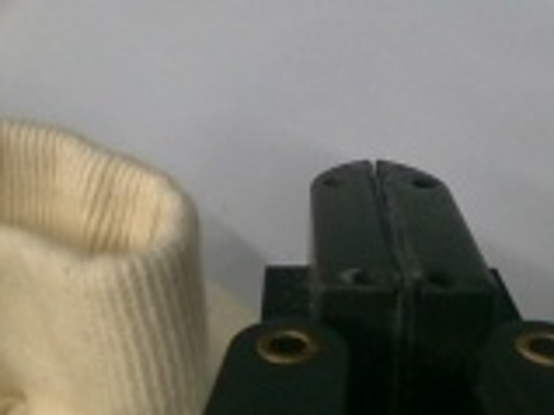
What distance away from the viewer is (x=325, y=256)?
0.085 meters

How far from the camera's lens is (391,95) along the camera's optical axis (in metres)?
0.207

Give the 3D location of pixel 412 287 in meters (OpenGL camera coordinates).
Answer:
(0.014, -0.008, -0.078)

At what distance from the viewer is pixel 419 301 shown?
0.253 ft

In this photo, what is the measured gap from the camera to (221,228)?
8.47 inches

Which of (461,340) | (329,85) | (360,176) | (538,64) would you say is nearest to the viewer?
(461,340)

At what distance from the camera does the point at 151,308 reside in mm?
84

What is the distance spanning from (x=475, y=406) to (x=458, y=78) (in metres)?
0.141

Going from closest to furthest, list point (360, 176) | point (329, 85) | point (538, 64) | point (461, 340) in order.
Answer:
point (461, 340), point (360, 176), point (538, 64), point (329, 85)

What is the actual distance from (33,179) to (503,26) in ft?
0.481

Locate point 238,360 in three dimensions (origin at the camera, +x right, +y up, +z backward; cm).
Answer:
(-0.3, -1.4, -7.0)

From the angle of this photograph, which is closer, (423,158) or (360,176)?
(360,176)

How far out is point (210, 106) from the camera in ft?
0.805

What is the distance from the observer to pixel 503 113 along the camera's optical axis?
18.6 centimetres

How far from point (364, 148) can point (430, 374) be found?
129 millimetres

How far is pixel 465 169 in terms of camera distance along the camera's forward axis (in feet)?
0.603

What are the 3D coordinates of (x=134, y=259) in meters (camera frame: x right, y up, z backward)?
(-0.015, -0.005, -0.081)

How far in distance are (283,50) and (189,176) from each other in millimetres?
50

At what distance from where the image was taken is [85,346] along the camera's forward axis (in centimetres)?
8.7

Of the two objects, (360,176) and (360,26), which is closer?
(360,176)
